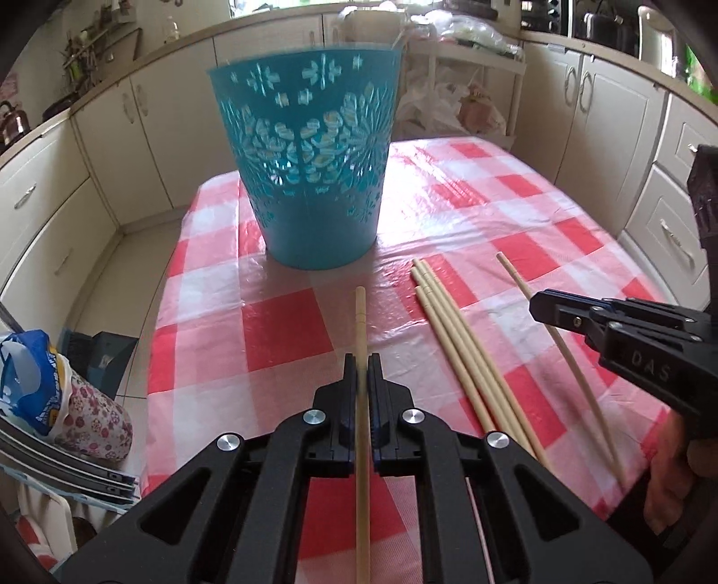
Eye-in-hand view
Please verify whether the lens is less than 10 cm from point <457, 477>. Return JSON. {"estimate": true}
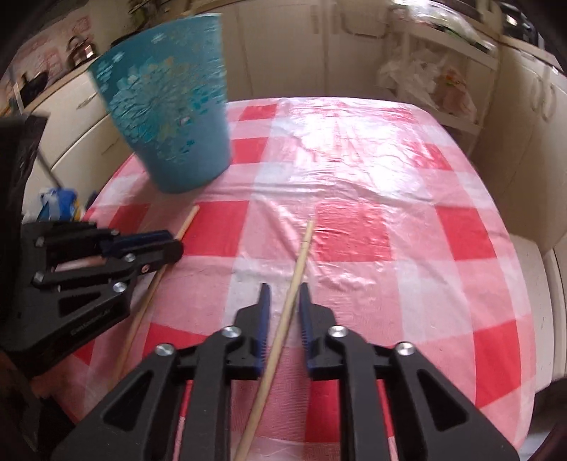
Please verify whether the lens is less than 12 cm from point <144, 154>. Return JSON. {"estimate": false}
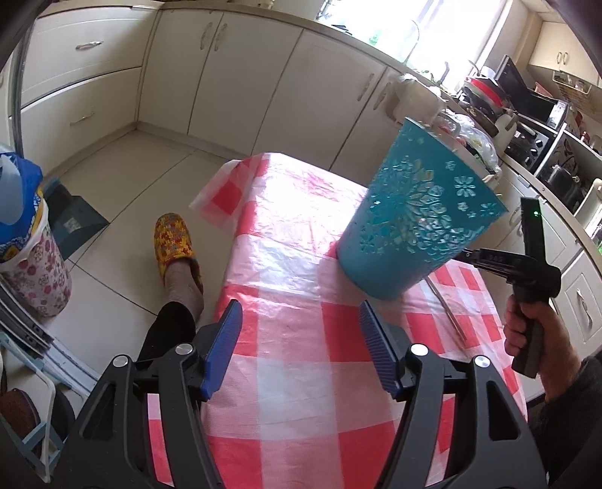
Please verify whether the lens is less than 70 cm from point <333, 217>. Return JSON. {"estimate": true}
